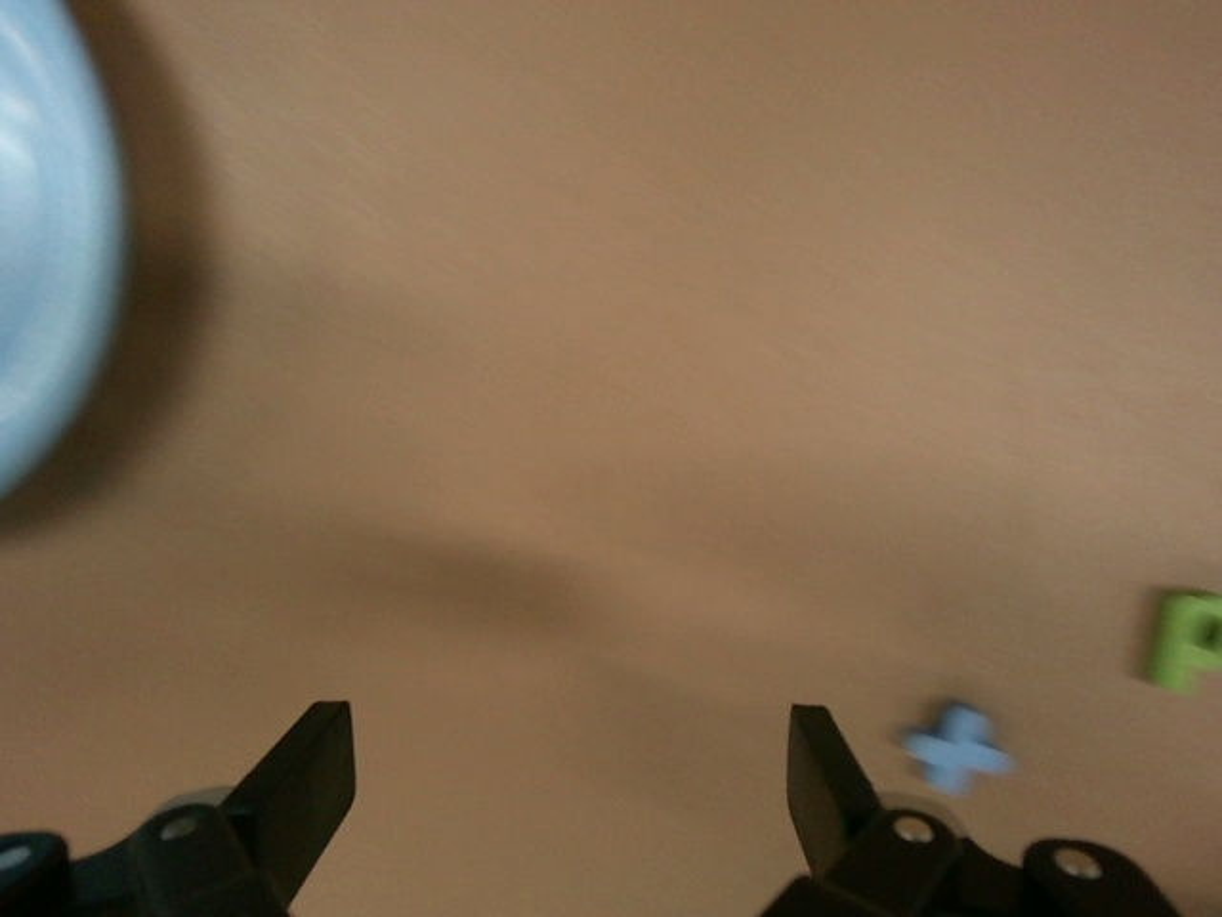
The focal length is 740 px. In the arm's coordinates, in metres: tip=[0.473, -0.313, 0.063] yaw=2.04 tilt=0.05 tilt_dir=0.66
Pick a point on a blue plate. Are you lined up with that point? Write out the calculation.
Blue plate: pixel (44, 205)
Where the gripper would land: (582, 630)
Error right in the image ≈ -0.149 m
Error up in the image ≈ 0.131 m
Image right, in the arm's axes = (cos(yaw), sin(yaw)) = (cos(2.04), sin(2.04)) = (-0.452, 0.892)
Image up, in the arm's axes = (-sin(yaw), cos(yaw)) = (-0.892, -0.452)
Move = error right × image right + error up × image up = -0.149 × (-0.452, 0.892) + 0.131 × (-0.892, -0.452) = (-0.050, -0.192) m
New position = tip + move = (0.473, -0.313) + (-0.050, -0.192) = (0.423, -0.505) m
Distance to move = √((-0.050)² + (-0.192)²) = 0.198 m
Lined up (within 0.02 m)? 0.198 ≥ 0.02, so no
